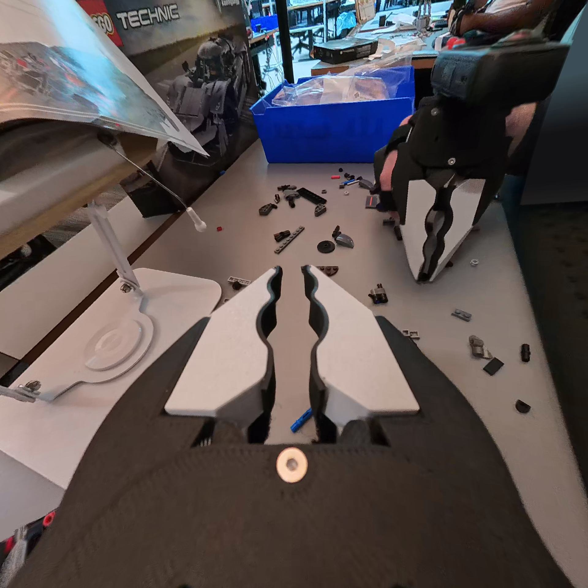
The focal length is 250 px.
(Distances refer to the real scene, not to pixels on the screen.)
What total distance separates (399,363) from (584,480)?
0.670 ft

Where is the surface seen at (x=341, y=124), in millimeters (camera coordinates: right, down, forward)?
(83, -298, 433)

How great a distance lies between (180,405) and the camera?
64mm

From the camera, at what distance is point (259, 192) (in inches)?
18.20

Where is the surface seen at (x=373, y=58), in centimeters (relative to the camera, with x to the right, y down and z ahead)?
(42.4, -126.0, 132.1)

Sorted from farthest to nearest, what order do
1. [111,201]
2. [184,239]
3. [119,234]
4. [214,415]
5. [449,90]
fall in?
1. [111,201]
2. [119,234]
3. [184,239]
4. [449,90]
5. [214,415]

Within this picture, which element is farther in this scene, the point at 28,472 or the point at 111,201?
the point at 111,201

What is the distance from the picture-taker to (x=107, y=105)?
176 mm

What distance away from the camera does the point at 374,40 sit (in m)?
1.34

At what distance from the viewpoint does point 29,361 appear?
28.4 centimetres

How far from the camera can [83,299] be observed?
1.108 ft

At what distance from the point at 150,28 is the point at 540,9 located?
68.87 inches

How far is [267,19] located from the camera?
9.405 feet

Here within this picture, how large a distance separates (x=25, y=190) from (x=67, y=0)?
215 mm

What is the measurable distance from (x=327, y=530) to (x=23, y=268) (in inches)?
56.18

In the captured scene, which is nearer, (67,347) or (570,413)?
(570,413)

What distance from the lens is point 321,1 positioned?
406.0 centimetres
